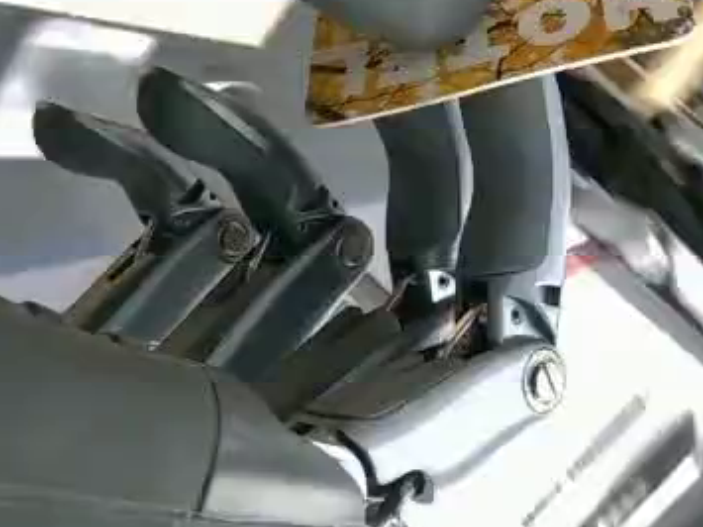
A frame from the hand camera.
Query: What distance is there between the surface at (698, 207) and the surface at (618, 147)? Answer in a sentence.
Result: The surface at (698, 207) and the surface at (618, 147) sit about 0.25 m from each other.
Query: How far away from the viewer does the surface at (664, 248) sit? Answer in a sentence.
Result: The distance between the lens and the surface at (664, 248) is 1.92 m.
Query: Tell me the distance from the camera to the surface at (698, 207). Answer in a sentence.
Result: Looking through the camera, the surface at (698, 207) is about 2.00 m away.
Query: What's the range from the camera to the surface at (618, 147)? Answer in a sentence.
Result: From where the picture was taken, the surface at (618, 147) is about 2.10 m away.
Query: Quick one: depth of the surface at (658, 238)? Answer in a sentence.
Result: In camera coordinates, the surface at (658, 238) has a depth of 1.93 m.
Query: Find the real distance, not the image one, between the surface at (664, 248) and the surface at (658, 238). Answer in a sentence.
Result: distance from the surface at (664, 248) to the surface at (658, 238) is roughly 0.03 m
